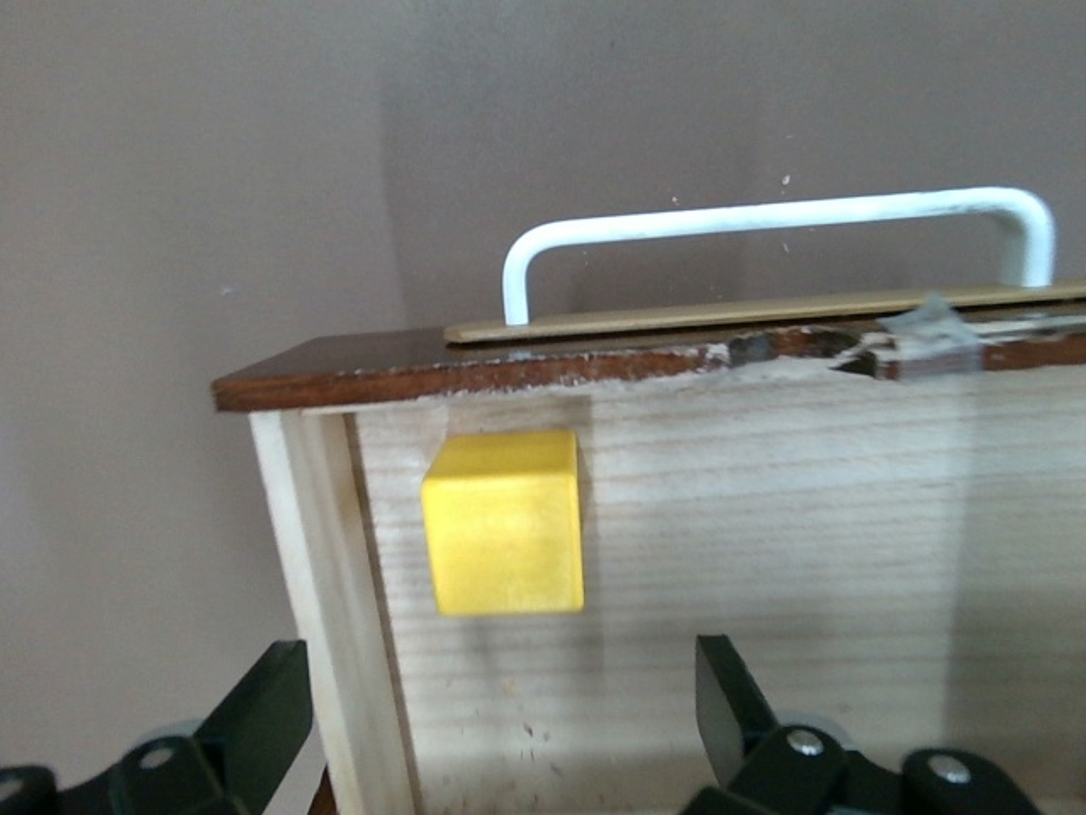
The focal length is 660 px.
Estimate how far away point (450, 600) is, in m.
0.21
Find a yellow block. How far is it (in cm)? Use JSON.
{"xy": [499, 491], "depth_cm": 19.4}
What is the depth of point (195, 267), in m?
0.32
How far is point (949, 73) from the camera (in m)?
0.28
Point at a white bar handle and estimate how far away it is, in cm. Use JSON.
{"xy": [1024, 216], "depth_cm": 17.6}
